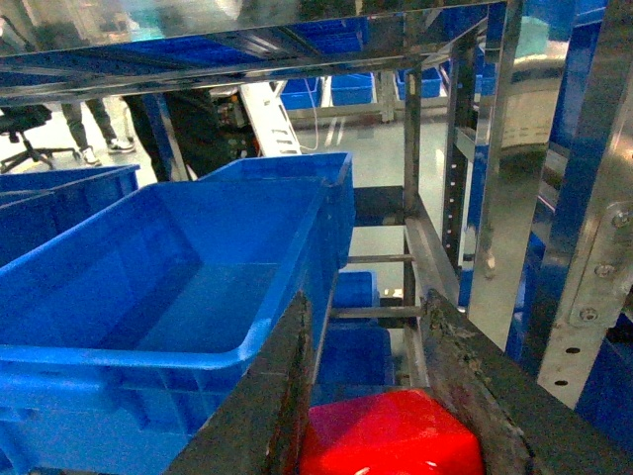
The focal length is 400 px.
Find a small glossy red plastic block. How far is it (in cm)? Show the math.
Pixel: (399, 432)
Edge pixels: (307, 432), (469, 432)
Size in pixels = 469 − 307 = 162 px
True size ≈ 3.1 cm
Depth = focal length × true size ÷ size in pixels = 400 × 3.1 ÷ 162 = 7.7 cm
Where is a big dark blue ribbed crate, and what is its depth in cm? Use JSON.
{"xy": [136, 317], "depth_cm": 62.3}
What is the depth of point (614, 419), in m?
0.504
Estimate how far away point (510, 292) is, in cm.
32.3
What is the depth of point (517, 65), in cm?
23.0
